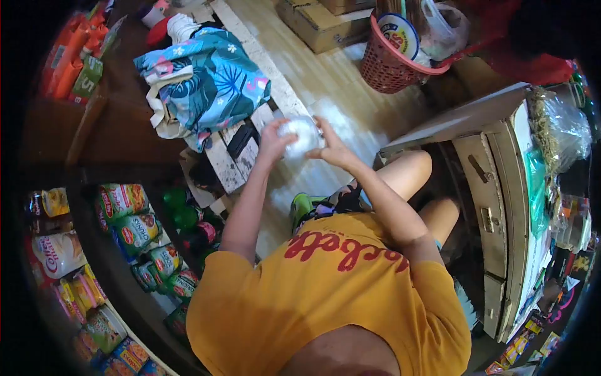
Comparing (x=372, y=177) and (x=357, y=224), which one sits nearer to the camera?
(x=372, y=177)

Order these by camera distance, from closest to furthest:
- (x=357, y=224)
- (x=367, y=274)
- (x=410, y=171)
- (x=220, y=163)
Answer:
(x=367, y=274), (x=357, y=224), (x=410, y=171), (x=220, y=163)

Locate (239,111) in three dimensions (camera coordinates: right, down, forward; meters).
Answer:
(-0.225, -0.238, 0.544)

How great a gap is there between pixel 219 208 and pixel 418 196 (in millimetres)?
1008

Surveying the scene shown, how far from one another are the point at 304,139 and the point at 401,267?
0.347 metres

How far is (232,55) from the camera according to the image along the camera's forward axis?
43.9 centimetres

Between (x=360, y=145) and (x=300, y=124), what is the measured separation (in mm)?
562

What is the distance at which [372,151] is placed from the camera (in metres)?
0.933

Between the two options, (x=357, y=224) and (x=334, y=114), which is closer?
(x=357, y=224)

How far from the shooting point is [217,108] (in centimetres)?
47.1

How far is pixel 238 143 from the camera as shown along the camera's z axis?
0.588 meters

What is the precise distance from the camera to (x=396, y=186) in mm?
488

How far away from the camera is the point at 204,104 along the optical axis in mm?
426

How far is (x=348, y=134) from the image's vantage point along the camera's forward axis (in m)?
0.931

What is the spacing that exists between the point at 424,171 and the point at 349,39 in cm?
85.4

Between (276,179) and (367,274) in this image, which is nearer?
(367,274)

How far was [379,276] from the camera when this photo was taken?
8.63 inches

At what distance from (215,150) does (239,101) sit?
18.6 centimetres

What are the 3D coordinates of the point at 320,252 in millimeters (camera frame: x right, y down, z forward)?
(13, 93, 263)

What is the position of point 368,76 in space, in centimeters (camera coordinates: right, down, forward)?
(29.1, -56.5, 83.5)

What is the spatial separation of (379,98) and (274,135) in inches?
29.61

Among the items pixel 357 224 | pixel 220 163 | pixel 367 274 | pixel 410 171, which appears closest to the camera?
pixel 367 274

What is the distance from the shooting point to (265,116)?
592 mm
